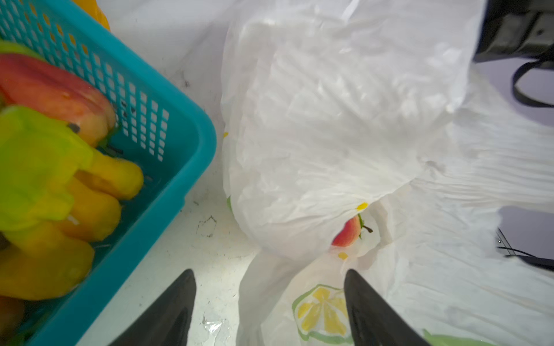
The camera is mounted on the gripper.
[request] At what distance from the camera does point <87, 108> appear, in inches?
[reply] Roughly 5.9 inches from the viewpoint.
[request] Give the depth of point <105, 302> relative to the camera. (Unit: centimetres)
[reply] 10.7 centimetres, roughly.
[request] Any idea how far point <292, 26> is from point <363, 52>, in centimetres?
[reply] About 3.7 centimetres apart.
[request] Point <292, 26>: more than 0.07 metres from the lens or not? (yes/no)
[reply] Yes
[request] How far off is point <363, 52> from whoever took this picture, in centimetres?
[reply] Point <363, 52> sits about 8.7 centimetres away.
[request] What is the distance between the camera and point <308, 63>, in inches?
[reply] Close to 3.6 inches.
